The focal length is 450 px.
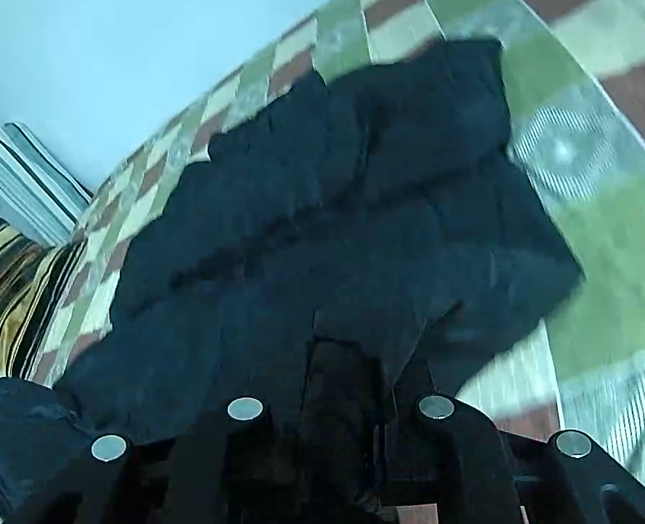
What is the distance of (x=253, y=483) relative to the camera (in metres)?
0.072

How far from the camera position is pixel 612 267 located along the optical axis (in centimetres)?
19.7

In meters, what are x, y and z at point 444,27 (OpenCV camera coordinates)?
(0.141, -0.270, 0.452)

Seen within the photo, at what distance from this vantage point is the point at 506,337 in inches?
8.48

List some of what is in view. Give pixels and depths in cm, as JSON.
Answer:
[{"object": "jacket", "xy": [336, 219], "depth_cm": 34.7}]

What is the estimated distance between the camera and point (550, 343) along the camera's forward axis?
20.1 centimetres

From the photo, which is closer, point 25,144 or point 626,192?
point 626,192

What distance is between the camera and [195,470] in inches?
2.65

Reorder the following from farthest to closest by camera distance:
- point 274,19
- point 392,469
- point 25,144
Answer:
point 25,144
point 274,19
point 392,469

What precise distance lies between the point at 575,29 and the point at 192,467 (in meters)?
0.414

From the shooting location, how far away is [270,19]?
32.83 inches

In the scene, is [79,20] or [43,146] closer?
[79,20]

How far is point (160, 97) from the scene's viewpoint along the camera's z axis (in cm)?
101.9

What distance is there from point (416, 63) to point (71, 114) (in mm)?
1109

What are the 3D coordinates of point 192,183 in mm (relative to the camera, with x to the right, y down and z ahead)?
(-175, -103, 577)

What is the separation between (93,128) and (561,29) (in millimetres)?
1204

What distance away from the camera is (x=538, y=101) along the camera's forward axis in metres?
0.297

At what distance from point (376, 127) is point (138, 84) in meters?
0.880
